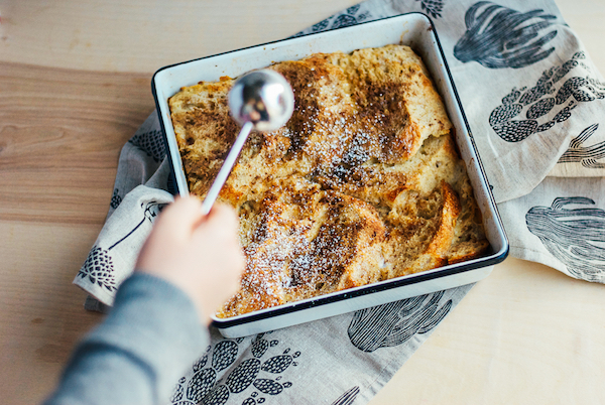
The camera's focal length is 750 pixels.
Q: What is the distance between the spot at (129, 77) and the spot at (55, 207), measured point to point?
[1] 5.5 inches [2] 22.3 inches [3] 11.1 inches
A: 1
Q: How far is the white enamel baking pan from me, looking through this camera?
[1] 25.6 inches [2] 60.9 inches [3] 16.6 inches [4] 39.5 inches
A: 1
Q: How far into the scene is the spot at (449, 257), counting from the camera?
[1] 22.6 inches [2] 49.0 inches
A: 1
Q: How far apart, point to point, are the white enamel baking pan at (346, 43) and the spot at (198, 120)?
[1] 5.7 inches [2] 0.6 inches [3] 1.3 inches [4] 2.7 inches
A: 1
Q: depth of the spot at (198, 120)
[1] 46.8 inches [2] 24.6 inches
A: 2
